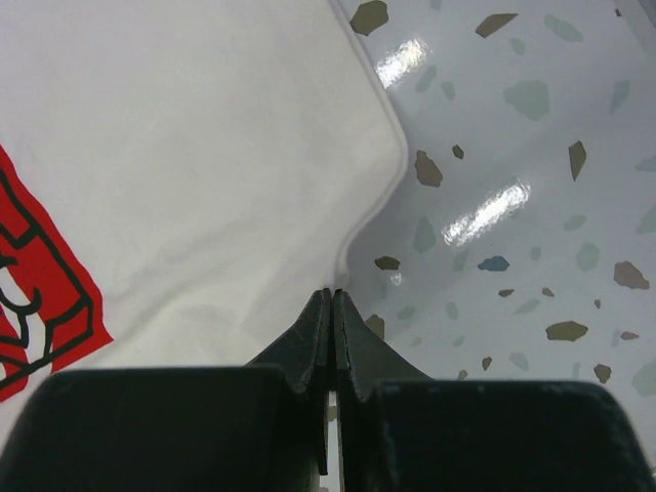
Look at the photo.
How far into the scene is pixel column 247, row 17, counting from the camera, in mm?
Somewhere near 205 millimetres.
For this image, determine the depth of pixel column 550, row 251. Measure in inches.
About 8.3 inches from the camera.
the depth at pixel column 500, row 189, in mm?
Maybe 207 millimetres.
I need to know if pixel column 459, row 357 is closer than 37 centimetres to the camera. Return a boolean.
true
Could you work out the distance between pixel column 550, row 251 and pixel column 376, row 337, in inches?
Estimated: 6.2 inches.
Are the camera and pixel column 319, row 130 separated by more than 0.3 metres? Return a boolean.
false
